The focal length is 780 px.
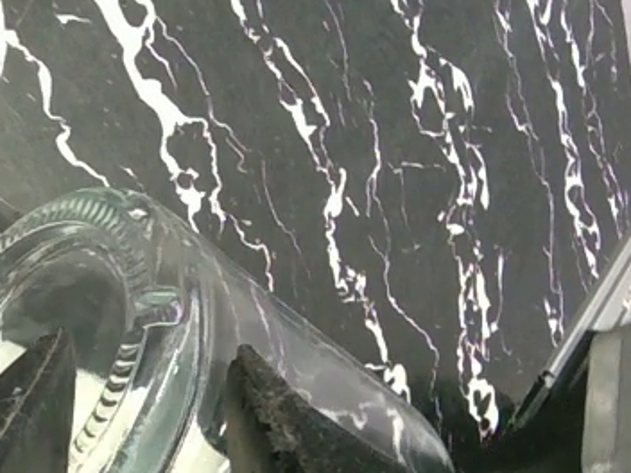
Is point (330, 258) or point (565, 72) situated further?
point (565, 72)

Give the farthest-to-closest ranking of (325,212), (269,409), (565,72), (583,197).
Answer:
(583,197), (565,72), (325,212), (269,409)

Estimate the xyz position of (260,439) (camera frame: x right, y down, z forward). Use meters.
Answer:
(-0.007, 0.026, 0.097)

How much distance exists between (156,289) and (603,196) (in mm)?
466

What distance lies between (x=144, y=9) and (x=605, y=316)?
1.458ft

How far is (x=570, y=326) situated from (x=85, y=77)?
0.403m

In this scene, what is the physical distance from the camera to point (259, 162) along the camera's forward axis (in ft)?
0.948

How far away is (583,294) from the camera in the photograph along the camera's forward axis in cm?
54.9

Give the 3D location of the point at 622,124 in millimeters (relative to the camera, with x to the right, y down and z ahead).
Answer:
(205, -76, 586)

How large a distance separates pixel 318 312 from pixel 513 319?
184mm

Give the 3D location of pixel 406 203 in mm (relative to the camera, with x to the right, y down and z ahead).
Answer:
(39, -15, 371)

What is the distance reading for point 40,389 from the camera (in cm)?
10.7

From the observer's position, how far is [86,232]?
17.2 cm

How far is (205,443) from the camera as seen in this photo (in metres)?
0.141

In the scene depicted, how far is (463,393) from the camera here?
427 millimetres

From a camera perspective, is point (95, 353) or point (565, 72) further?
point (565, 72)

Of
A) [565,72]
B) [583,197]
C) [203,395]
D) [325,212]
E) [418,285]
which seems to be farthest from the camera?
[583,197]

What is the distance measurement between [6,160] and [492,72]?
29.0cm

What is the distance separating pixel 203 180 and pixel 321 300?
0.084 metres

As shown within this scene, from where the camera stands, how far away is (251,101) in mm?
285

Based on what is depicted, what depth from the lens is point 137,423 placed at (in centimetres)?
13.7

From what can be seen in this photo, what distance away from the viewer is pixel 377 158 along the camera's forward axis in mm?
351

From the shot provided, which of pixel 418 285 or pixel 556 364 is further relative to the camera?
pixel 556 364
